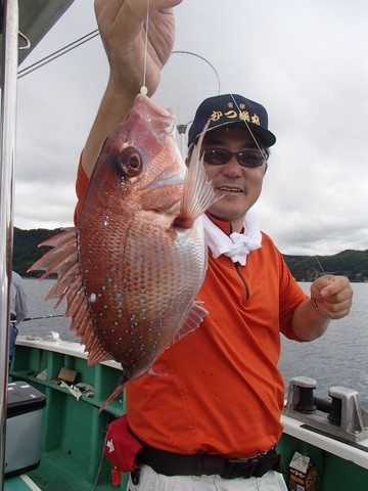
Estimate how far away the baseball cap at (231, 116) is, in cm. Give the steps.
Opposite edges: (188, 135), (275, 137)
Physical size ≈ 19.1 cm
Size in pixels = √((275 − 188)² + (137 − 135)²) = 87 px
Focal length ≈ 400 px
Distance from the camera = focal length × physical size ÷ size in pixels = 400 × 19.1 ÷ 87 = 87.8 cm
